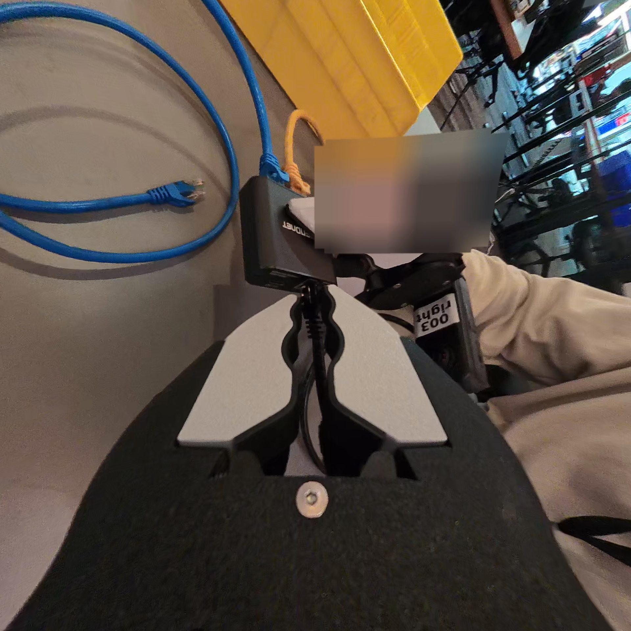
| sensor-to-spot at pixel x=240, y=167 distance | 0.230 m |
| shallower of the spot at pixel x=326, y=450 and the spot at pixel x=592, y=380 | the spot at pixel x=326, y=450 |
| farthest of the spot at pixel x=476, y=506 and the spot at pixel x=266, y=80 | the spot at pixel x=266, y=80 |
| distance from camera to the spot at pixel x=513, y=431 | 0.366 m |
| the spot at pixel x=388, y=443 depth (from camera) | 0.063 m |
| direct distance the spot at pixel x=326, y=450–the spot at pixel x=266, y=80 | 0.355 m |
